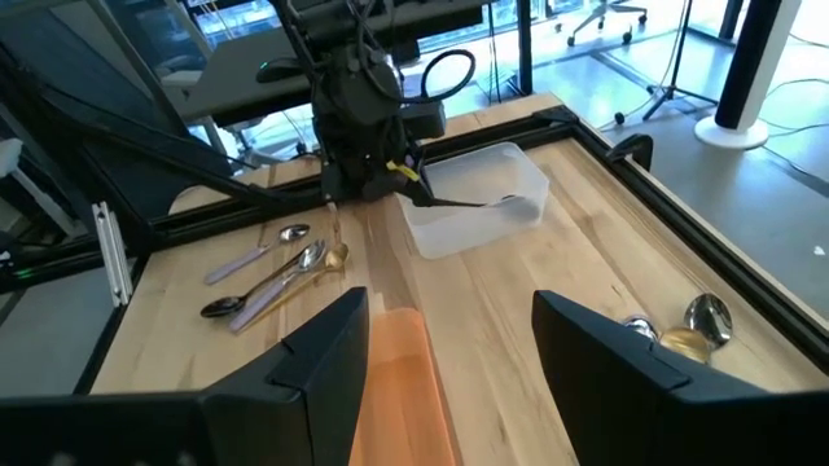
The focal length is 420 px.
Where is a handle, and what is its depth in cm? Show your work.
Location: (266, 297)
Edge pixels: (231, 329), (290, 274)
Size in pixels = √((290 - 231)² + (329 - 274)²) = 81 px
Physical size ≈ 10.0 cm
Depth = focal length · physical size / size in pixels = 420 · 10.0 / 81 = 51.9 cm
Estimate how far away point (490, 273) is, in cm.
51.6
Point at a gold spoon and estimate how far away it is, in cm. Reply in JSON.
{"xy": [334, 259], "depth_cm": 57.1}
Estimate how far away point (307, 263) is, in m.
0.585
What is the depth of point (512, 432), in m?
0.370
